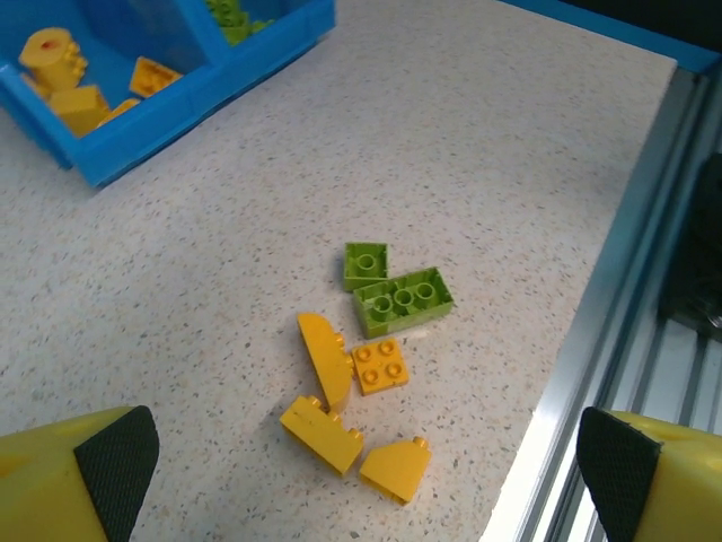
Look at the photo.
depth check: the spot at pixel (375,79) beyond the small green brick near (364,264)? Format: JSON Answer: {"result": true}
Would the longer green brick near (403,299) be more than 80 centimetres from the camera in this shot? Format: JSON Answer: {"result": false}
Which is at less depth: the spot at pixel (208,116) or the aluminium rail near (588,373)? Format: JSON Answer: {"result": "aluminium rail near (588,373)"}
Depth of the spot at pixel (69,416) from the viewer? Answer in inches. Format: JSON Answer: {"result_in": 10.9}
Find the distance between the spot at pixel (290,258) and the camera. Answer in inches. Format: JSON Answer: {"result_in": 13.6}
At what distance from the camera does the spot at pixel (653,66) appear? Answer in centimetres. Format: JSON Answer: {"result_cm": 49.6}
